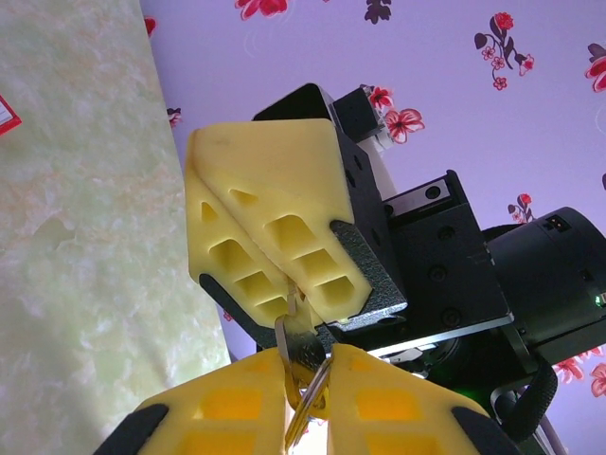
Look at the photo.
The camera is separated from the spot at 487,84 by 58.9 cm.
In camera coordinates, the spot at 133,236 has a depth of 47.5 cm.
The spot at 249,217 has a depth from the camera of 8.9 cm.
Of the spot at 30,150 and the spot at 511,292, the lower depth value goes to the spot at 511,292.
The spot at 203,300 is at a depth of 60.2 cm.
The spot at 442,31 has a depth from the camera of 59.5 cm.
